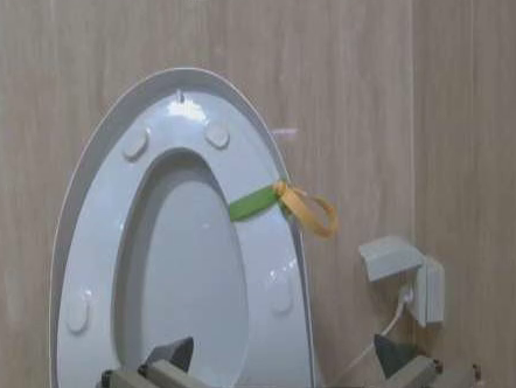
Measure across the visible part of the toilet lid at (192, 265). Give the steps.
True size: about 37.1 cm
Edge pixels: (51, 280), (301, 255)
Apparent size = sqrt((301 - 51)^2 + (280 - 255)^2) = 251 px
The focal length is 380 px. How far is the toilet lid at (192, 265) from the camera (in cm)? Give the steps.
Depth = focal length * true size / apparent size = 380 * 37.1 / 251 = 56.2 cm
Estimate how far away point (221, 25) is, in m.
0.849
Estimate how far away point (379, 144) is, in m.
0.891
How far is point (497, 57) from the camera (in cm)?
56.7
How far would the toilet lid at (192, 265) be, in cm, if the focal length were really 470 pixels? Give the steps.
Depth = focal length * true size / apparent size = 470 * 37.1 / 251 = 69.5 cm
